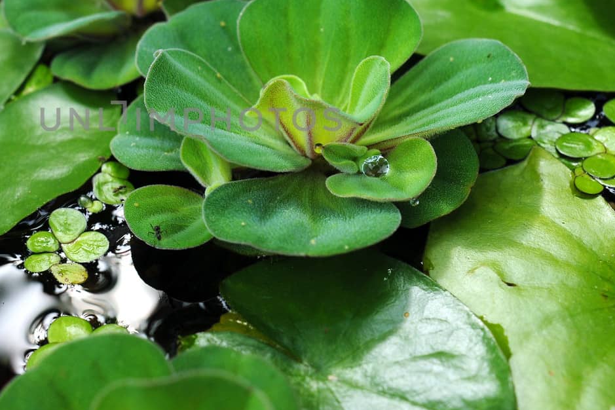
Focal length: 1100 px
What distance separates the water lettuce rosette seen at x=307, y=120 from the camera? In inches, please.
Depth: 9.4 in.
